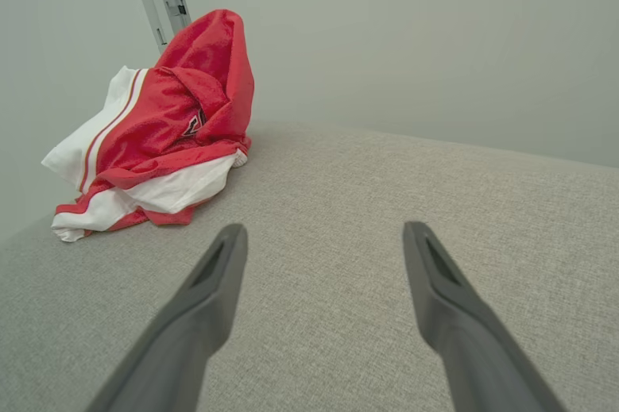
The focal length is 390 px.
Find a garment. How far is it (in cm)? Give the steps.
Location: (160, 128)
Endpoints: (61, 239), (246, 54)
Span in pixels = sqrt((246 - 61)^2 + (239 - 54)^2) = 262 px
Actual span: about 26.8 cm
Depth = focal length * actual span / span in pixels = 390 * 26.8 / 262 = 39.9 cm
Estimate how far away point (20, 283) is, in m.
0.35
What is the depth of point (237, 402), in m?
0.22
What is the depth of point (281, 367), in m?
0.23
